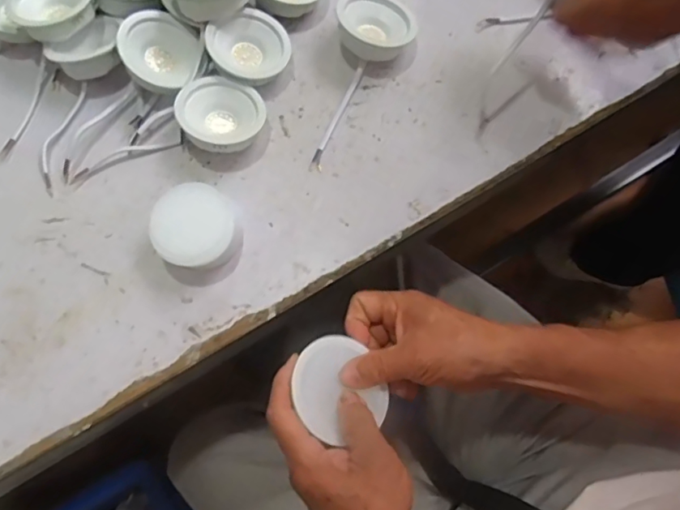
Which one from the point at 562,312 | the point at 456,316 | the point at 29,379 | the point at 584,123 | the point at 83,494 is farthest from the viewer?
the point at 562,312

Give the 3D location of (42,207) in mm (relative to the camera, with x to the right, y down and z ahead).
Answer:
(-248, -39, 455)

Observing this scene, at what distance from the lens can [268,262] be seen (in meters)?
0.436

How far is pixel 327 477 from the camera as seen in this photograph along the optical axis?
324 mm

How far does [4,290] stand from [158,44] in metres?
0.242

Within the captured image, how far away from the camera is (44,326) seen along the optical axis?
427 mm

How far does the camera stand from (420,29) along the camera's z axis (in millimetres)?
494

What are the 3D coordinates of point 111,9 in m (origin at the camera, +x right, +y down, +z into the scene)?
(-0.203, -0.218, 0.486)

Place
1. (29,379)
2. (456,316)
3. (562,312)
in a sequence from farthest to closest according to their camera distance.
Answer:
(562,312), (29,379), (456,316)

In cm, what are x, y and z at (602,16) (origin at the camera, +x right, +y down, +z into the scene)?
(19.3, -17.5, 39.6)

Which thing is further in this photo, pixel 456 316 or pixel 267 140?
pixel 267 140

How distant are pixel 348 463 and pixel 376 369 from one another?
0.063 meters

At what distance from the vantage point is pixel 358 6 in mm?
476

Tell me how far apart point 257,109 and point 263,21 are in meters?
0.086

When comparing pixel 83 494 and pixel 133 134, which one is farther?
pixel 83 494

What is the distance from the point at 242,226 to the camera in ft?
1.460

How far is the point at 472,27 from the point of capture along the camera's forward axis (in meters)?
0.499

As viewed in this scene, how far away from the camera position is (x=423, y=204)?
44.7cm

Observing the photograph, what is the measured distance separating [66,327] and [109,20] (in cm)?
27.4

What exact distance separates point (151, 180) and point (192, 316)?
0.126 metres

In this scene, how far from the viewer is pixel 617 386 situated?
360mm

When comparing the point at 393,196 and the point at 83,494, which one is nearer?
the point at 393,196

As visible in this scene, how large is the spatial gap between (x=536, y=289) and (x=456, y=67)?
2.705ft
